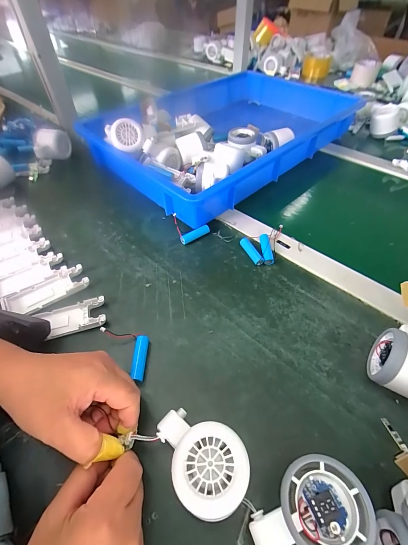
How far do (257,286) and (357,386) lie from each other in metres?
0.16

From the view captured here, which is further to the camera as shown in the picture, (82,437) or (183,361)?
(183,361)

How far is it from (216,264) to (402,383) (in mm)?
248

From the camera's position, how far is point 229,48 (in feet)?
3.44

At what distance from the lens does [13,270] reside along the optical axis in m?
0.38

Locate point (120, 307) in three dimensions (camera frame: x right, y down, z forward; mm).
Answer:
(-111, 46, 339)

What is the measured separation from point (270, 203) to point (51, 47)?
0.60 m

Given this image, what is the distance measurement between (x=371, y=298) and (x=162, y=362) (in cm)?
28.1

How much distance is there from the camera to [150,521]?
0.692 feet

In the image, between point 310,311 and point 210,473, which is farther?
point 310,311

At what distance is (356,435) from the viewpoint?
0.811 ft

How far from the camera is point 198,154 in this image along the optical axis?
475 millimetres

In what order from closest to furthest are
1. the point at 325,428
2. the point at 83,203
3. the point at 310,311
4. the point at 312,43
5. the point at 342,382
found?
the point at 325,428, the point at 342,382, the point at 310,311, the point at 83,203, the point at 312,43

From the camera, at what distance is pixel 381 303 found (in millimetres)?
333

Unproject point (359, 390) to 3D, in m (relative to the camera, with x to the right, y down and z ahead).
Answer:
(0.165, 0.125, 0.274)

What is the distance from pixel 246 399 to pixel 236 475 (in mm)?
85

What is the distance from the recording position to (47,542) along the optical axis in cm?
16.3

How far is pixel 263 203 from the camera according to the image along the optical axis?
0.52m

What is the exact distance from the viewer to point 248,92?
29.42 inches

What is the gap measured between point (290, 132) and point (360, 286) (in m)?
0.33

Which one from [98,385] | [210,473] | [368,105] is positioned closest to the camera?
[210,473]

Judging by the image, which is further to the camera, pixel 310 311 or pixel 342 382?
pixel 310 311

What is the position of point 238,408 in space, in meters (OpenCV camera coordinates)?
(0.036, 0.140, 0.265)
